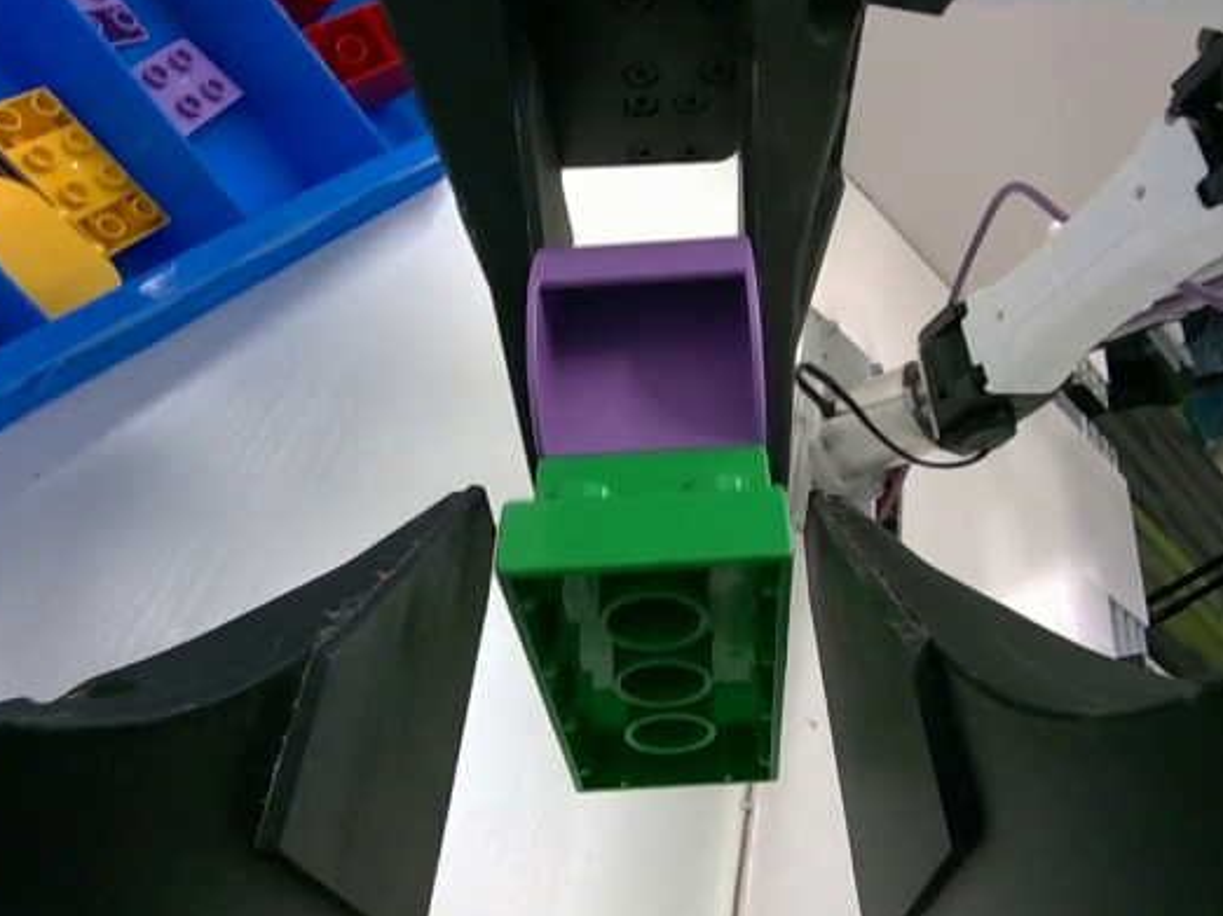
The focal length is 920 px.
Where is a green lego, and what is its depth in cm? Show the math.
Pixel: (643, 568)
Edge pixels: (519, 627), (786, 613)
Size in the image = √((786 − 519)² + (627 − 613)²) = 267 px
Actual size ≈ 3.5 cm
Distance from the camera = focal length × actual size ÷ size in the image = 920 × 3.5 ÷ 267 = 12.1 cm
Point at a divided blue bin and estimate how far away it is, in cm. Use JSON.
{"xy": [294, 165], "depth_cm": 42.2}
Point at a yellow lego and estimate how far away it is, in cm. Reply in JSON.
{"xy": [29, 134], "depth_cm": 33.4}
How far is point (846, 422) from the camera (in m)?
0.643
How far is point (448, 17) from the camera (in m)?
0.133
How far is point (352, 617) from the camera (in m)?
0.093
